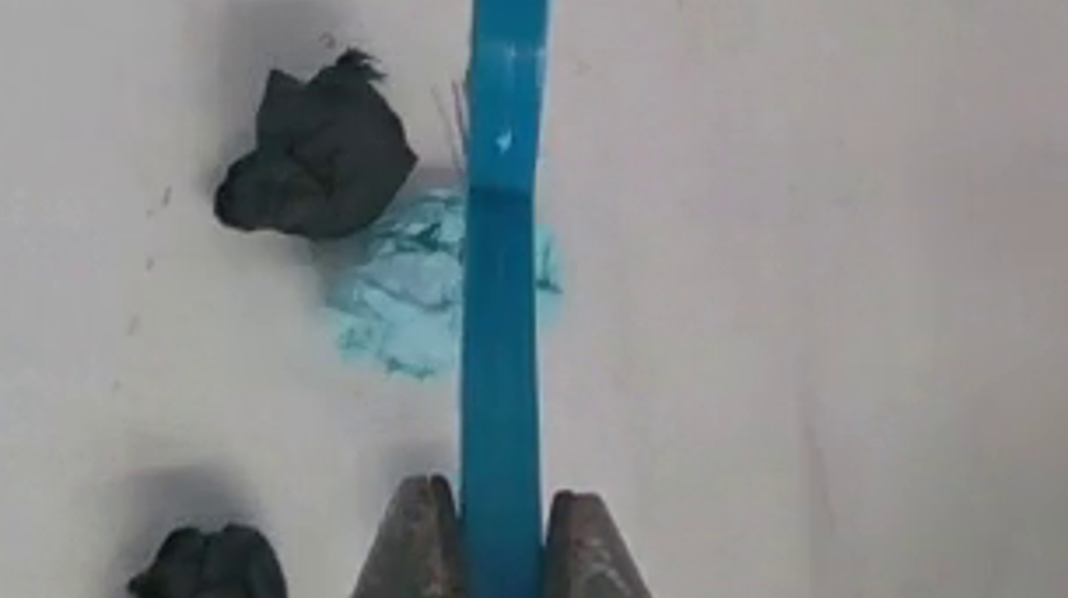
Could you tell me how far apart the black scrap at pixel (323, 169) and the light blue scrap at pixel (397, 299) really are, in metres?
roughly 0.038 metres
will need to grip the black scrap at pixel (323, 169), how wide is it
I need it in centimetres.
roughly 3.8 centimetres
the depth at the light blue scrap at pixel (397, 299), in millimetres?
roughly 373 millimetres
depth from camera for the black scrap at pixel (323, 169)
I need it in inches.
roughly 14.0 inches
